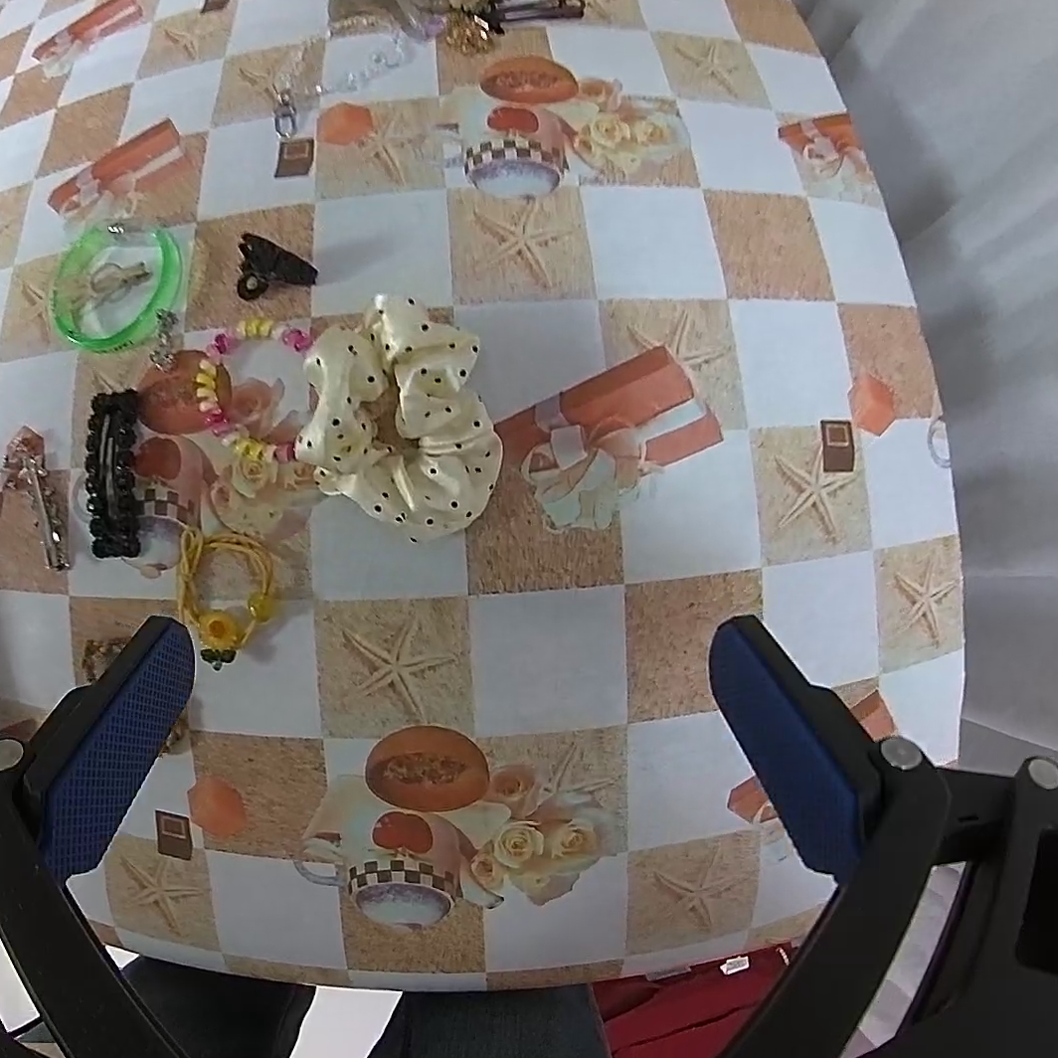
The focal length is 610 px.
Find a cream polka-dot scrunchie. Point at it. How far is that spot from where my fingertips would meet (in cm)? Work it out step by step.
Where the fingertips would meet: at (454, 618), depth ≈ 12.9 cm
Cream polka-dot scrunchie: at (429, 485), depth ≈ 24.4 cm
Forward = object depth − fingertip depth = 24.4 − 12.9 = 11.5 cm
Right of the fingertips ≈ -0.9 cm
Down from the fingertips ≈ -2.2 cm
Total distance = √(forward² + right² + down²) = √(11.5² + (-0.9)² + (-2.2)²) = 11.7 cm
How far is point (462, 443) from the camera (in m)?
0.243
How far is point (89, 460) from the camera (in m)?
0.262
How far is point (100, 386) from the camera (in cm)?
27.8
